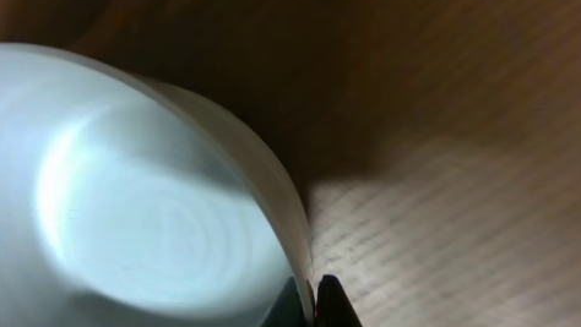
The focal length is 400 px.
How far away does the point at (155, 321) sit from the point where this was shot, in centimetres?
Somewhere near 14.3 cm.
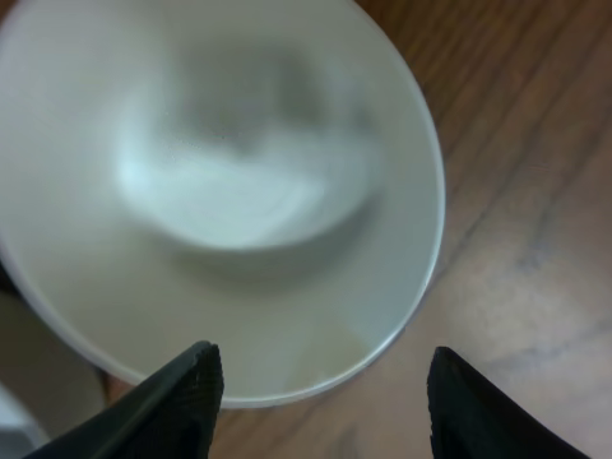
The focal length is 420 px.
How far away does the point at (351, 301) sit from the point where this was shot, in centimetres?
Somewhere near 16.0 cm.
